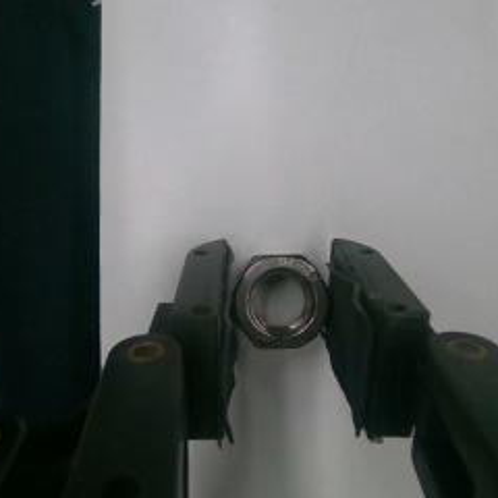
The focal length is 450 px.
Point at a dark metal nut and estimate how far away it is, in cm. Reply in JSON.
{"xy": [270, 337], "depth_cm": 8.6}
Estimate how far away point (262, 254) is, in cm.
10.0
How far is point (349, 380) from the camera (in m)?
0.080
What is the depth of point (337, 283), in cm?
8.6
